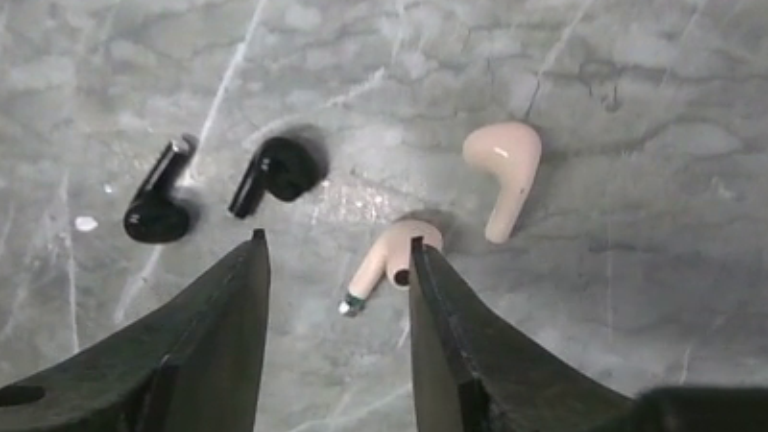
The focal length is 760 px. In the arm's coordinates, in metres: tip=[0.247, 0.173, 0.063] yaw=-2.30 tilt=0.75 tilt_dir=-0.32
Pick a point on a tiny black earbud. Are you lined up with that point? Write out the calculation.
Tiny black earbud: pixel (154, 219)
Spot straight below the gripper: (417, 199)
Offset right in the image ≈ -0.074 m
Offset up in the image ≈ -0.010 m
Image right, in the arm's axes = (cos(yaw), sin(yaw)) = (cos(-2.30), sin(-2.30)) = (-0.666, -0.746)
Image up, in the arm's axes = (-sin(yaw), cos(yaw)) = (0.746, -0.666)
Move = offset right * image right + offset up * image up = -0.074 * (-0.666, -0.746) + (-0.010) * (0.746, -0.666) = (0.042, 0.062) m
Target = tip + move = (0.247, 0.173) + (0.042, 0.062) = (0.289, 0.235) m
Length of the move = sqrt(0.042^2 + 0.062^2) = 0.075 m
Lined up (within 0.02 m)? 0.075 >= 0.02, so no
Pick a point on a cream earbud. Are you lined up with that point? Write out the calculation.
Cream earbud: pixel (390, 252)
Spot straight below the gripper: (417, 199)
Offset right in the image ≈ -0.006 m
Offset up in the image ≈ -0.015 m
Image right, in the arm's axes = (cos(yaw), sin(yaw)) = (cos(-2.30), sin(-2.30)) = (-0.666, -0.746)
Image up, in the arm's axes = (-sin(yaw), cos(yaw)) = (0.746, -0.666)
Move = offset right * image right + offset up * image up = -0.006 * (-0.666, -0.746) + (-0.015) * (0.746, -0.666) = (-0.007, 0.014) m
Target = tip + move = (0.247, 0.173) + (-0.007, 0.014) = (0.240, 0.187) m
Length of the move = sqrt((-0.007)^2 + 0.014^2) = 0.016 m
Lined up (within 0.02 m)? 0.016 < 0.02, so yes
